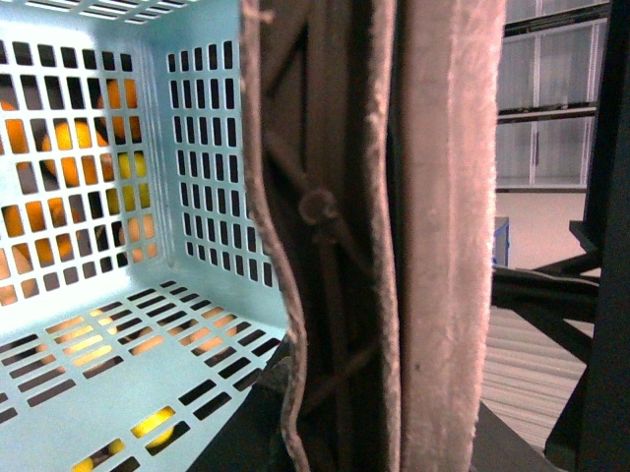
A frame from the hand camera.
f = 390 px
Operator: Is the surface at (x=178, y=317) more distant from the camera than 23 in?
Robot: No.
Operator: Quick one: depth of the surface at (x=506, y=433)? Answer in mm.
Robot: 80 mm.
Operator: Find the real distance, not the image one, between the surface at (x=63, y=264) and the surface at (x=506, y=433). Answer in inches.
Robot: 12.1 in.
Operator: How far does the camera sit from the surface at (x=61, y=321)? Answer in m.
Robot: 0.297 m.
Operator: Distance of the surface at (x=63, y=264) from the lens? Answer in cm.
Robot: 28.9 cm.
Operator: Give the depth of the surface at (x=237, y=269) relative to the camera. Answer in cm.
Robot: 31.9 cm.
